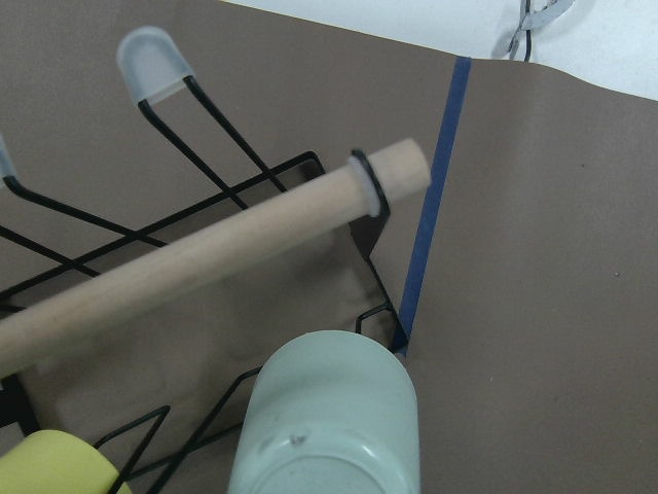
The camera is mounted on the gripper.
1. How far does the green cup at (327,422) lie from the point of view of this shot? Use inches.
5.6 in
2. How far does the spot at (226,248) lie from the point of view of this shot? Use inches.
4.7 in
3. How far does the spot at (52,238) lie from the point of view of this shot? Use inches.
11.9 in
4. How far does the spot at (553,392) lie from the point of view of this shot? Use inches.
11.3 in
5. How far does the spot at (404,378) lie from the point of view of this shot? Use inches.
7.3 in
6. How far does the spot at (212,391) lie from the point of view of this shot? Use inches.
11.5 in
